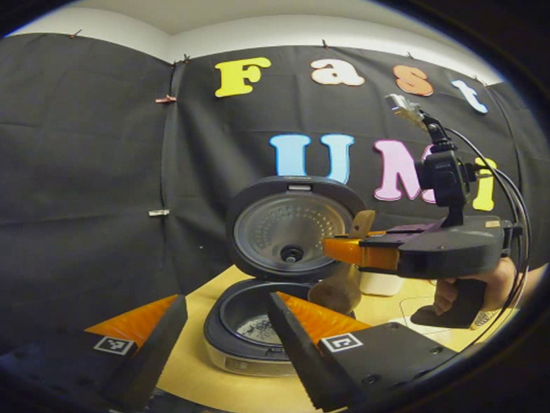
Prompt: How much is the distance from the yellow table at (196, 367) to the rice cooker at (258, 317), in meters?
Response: 0.179m.

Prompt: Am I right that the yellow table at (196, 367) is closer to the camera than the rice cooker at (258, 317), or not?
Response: Yep.

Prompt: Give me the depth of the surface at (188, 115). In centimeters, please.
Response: 95.1cm.

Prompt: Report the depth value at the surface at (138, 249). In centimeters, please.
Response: 89.9cm.

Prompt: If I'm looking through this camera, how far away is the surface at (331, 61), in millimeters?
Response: 783mm.

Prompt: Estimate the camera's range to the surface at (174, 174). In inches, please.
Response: 39.9in.

